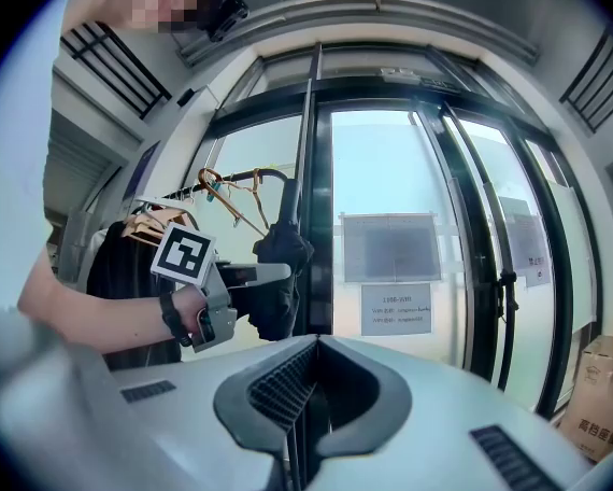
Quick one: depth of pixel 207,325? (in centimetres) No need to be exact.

roughly 19 cm

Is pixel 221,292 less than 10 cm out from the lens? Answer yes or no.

no

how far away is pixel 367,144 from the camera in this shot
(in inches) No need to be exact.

roughly 31 in

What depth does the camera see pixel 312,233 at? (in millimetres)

roughly 734 mm

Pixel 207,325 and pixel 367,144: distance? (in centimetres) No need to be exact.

roughly 103 cm

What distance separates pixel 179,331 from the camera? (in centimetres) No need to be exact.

roughly 17 cm

